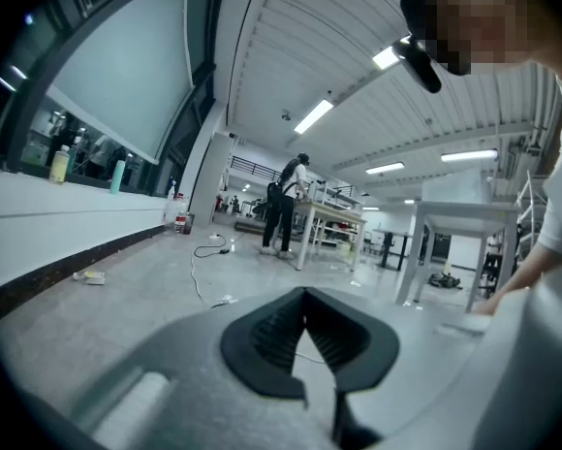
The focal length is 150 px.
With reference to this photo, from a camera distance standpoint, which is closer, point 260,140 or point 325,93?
point 325,93

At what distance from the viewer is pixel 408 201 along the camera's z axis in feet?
12.241

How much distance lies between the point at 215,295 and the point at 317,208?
1173 mm

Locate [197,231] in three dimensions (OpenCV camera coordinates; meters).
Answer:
(-1.331, 0.110, 2.196)

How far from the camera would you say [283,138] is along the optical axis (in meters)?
3.658

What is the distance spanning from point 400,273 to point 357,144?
3.008m

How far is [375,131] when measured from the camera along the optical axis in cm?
231.3

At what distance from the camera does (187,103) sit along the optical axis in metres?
1.465

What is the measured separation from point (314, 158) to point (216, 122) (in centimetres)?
303.7

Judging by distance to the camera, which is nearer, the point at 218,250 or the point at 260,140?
the point at 218,250

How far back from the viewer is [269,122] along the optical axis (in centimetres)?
309.5

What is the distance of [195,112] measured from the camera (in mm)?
1832

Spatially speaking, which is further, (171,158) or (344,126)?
(344,126)

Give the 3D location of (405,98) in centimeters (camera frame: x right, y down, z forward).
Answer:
(187.8, -196.3, 129.8)

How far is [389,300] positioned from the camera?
98.6 cm

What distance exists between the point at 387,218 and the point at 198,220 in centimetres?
520.3

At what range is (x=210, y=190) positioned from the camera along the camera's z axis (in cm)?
250.8

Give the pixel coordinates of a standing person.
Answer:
(284, 208)
